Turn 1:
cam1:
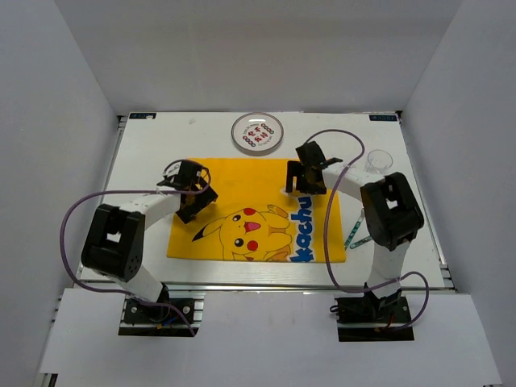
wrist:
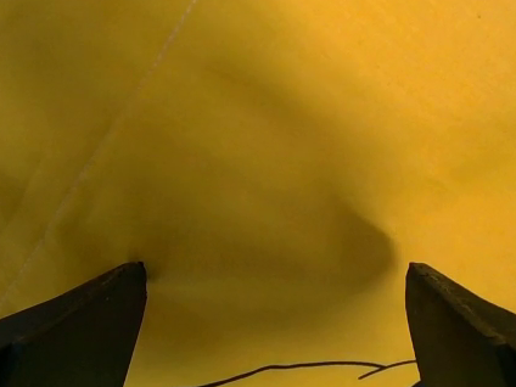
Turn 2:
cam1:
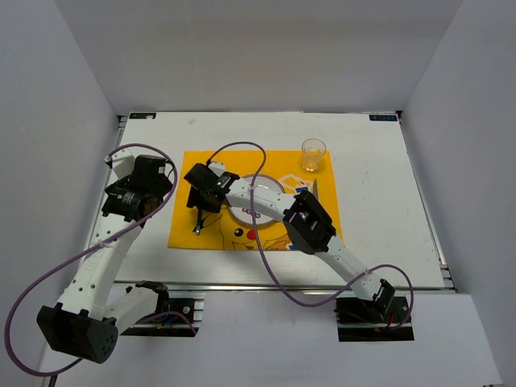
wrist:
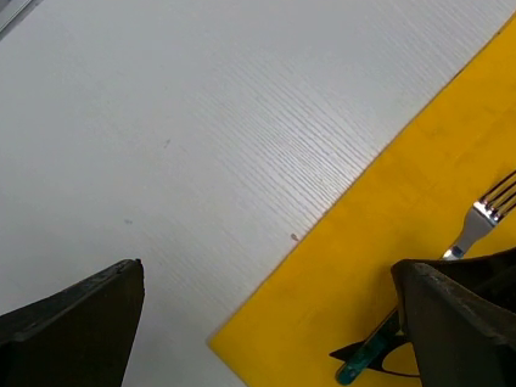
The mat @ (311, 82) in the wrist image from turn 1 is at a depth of thirteen centimetres.
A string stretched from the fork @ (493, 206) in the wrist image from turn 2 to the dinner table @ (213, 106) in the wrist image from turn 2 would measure twenty-two centimetres.
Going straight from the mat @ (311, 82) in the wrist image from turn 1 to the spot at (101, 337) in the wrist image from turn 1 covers eight centimetres.
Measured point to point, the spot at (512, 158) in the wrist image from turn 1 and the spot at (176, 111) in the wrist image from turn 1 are eleven centimetres apart.
